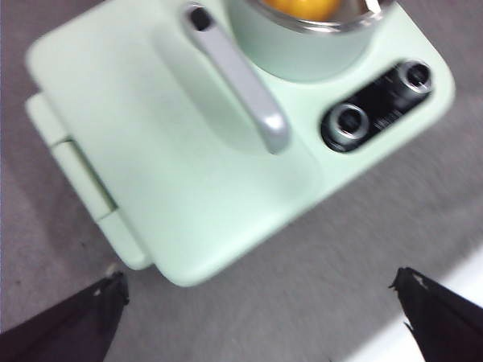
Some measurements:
Q: From fingertips to the yellow pumpkin, what's the distance? (in cm)
A: 25.1 centimetres
